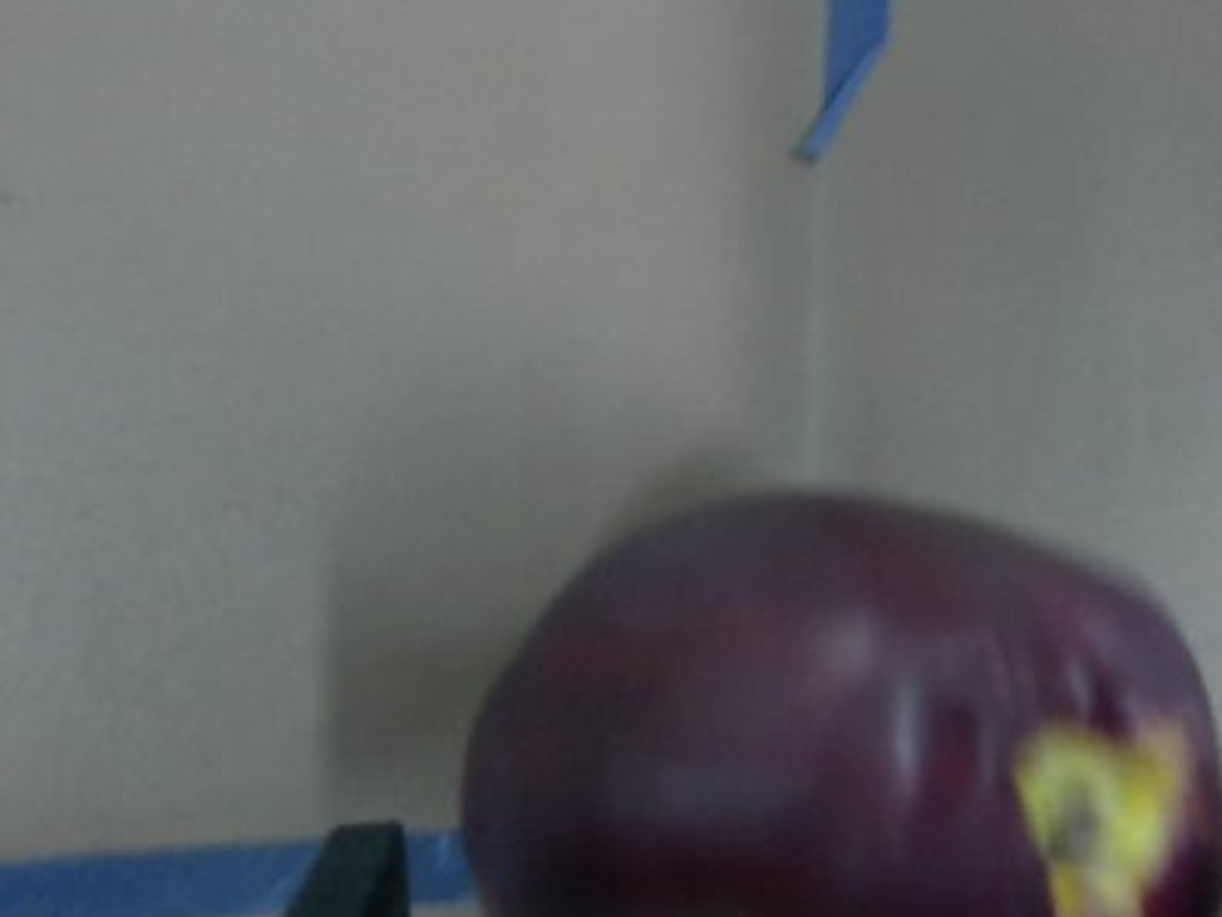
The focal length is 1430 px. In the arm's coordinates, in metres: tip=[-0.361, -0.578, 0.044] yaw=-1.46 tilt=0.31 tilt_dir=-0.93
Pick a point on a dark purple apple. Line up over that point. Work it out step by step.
Dark purple apple: pixel (841, 786)
Going straight down, the gripper lands at: (833, 849)
Offset right in the picture ~ -0.001 m
Offset up in the picture ~ 0.009 m
Picture right, in the arm's axes = (cos(yaw), sin(yaw)) = (cos(-1.46), sin(-1.46)) = (0.111, -0.994)
Picture up, in the arm's axes = (-sin(yaw), cos(yaw)) = (0.994, 0.111)
Move = offset right * picture right + offset up * picture up = -0.001 * (0.111, -0.994) + 0.009 * (0.994, 0.111) = (0.009, 0.002) m
New position = tip + move = (-0.361, -0.578) + (0.009, 0.002) = (-0.352, -0.576) m
Length of the move = sqrt(0.009**2 + 0.002**2) = 0.009 m
Lined up before moving (within 0.02 m)? 0.009 < 0.02, so yes
